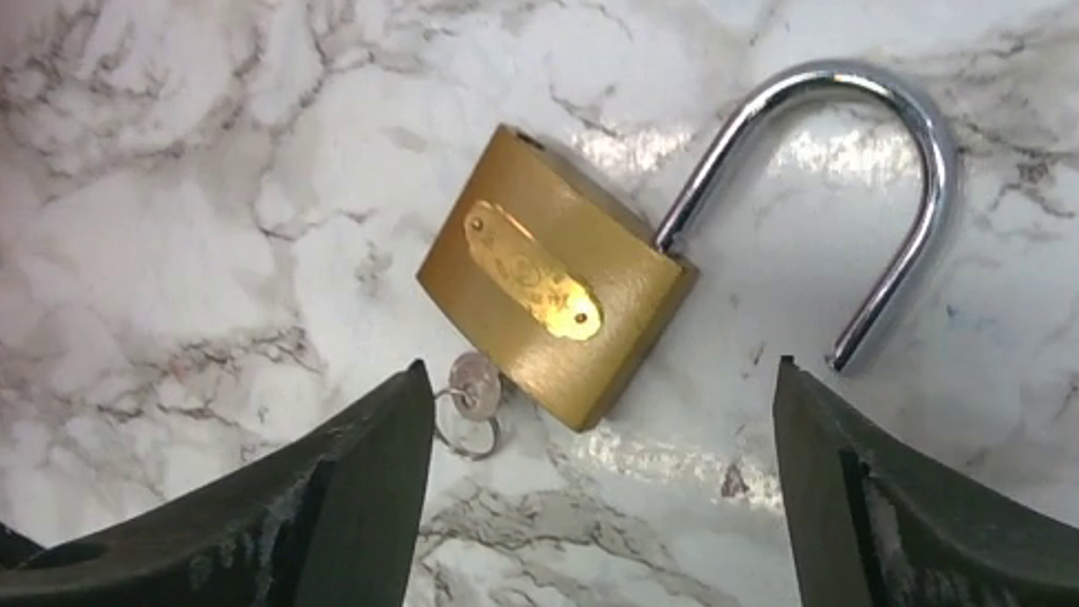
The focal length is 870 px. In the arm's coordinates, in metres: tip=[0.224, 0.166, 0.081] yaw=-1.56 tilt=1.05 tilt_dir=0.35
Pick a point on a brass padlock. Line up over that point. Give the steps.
Brass padlock: at (559, 285)
Where the gripper would land: (750, 383)
Error right in the picture ≈ -0.042 m
Error up in the picture ≈ 0.023 m
Picture right, in the arm's axes = (cos(yaw), sin(yaw)) = (cos(-1.56), sin(-1.56)) = (0.011, -1.000)
Picture up, in the arm's axes = (-sin(yaw), cos(yaw)) = (1.000, 0.011)
Move = error right × picture right + error up × picture up = -0.042 × (0.011, -1.000) + 0.023 × (1.000, 0.011) = (0.023, 0.042) m
New position = tip + move = (0.224, 0.166) + (0.023, 0.042) = (0.247, 0.208) m
Length of the move = √(0.023² + 0.042²) = 0.048 m
Lined up to begin with (within 0.02 m)? 0.048 ≥ 0.02, so no
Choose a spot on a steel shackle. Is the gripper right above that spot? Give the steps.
Steel shackle: at (786, 89)
Where the gripper would land: (750, 383)
Error right in the picture ≈ 0.014 m
Error up in the picture ≈ 0.066 m
Picture right, in the arm's axes = (cos(yaw), sin(yaw)) = (cos(-1.56), sin(-1.56)) = (0.011, -1.000)
Picture up, in the arm's axes = (-sin(yaw), cos(yaw)) = (1.000, 0.011)
Move = error right × picture right + error up × picture up = 0.014 × (0.011, -1.000) + 0.066 × (1.000, 0.011) = (0.066, -0.013) m
New position = tip + move = (0.224, 0.166) + (0.066, -0.013) = (0.290, 0.153) m
Length of the move = √(0.066² + (-0.013)²) = 0.067 m
Lined up (within 0.02 m)? 0.067 ≥ 0.02, so no
